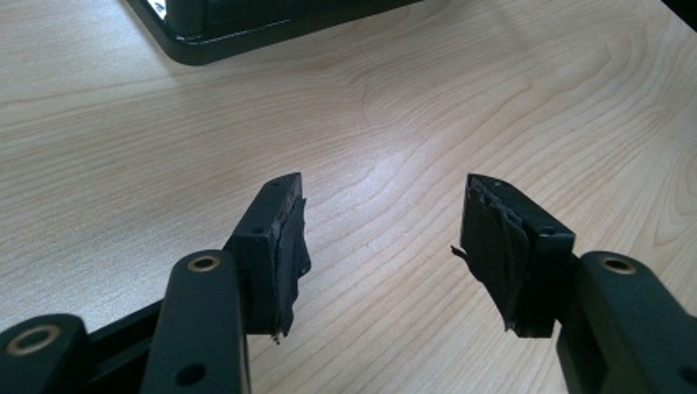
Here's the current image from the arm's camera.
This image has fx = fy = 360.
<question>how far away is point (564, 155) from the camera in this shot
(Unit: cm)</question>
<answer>23.0 cm</answer>
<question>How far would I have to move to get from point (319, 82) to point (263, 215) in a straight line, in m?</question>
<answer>0.127 m</answer>
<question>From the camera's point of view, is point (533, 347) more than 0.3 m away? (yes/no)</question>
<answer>no</answer>
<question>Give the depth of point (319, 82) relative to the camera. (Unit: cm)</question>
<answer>19.0 cm</answer>
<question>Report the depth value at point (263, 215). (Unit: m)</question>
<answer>0.081 m</answer>
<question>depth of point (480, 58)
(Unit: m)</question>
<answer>0.249 m</answer>
